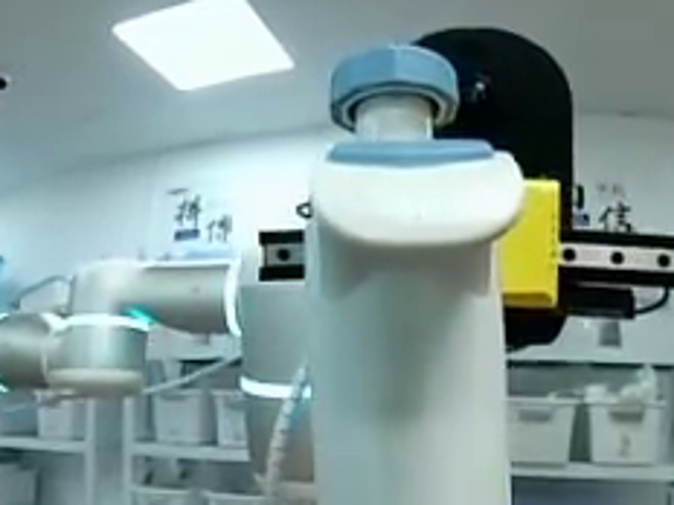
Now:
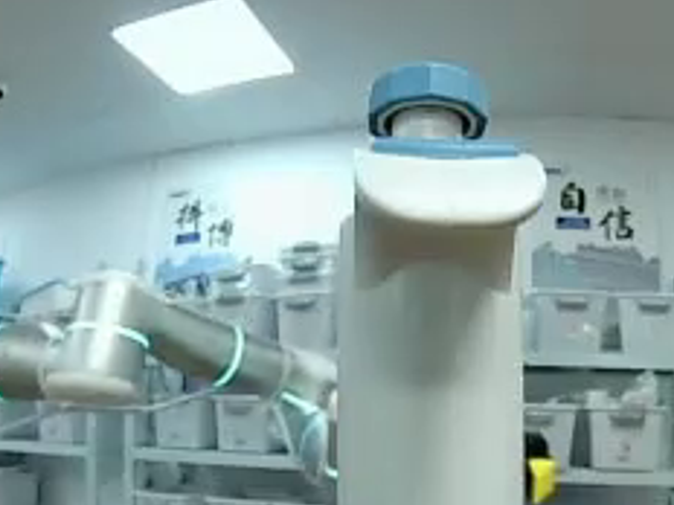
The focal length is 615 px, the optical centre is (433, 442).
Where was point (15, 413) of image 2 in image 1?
[15, 404]
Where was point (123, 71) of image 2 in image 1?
[123, 67]
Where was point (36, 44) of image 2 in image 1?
[35, 41]
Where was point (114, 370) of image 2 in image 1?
[115, 362]
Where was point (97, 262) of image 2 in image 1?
[97, 255]
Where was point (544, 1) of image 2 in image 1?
out of view
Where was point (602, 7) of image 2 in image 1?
[601, 3]
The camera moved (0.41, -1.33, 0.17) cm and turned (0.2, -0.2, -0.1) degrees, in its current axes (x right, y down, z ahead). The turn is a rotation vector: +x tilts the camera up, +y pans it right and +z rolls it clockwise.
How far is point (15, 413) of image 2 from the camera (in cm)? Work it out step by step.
Same point in image 1: (15, 404)
Lens distortion: too large to triangulate
Estimated depth ~ 281.0 cm
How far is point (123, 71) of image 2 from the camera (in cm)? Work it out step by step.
Same point in image 1: (123, 67)
Lens distortion: too large to triangulate
Estimated depth ~ 212.0 cm
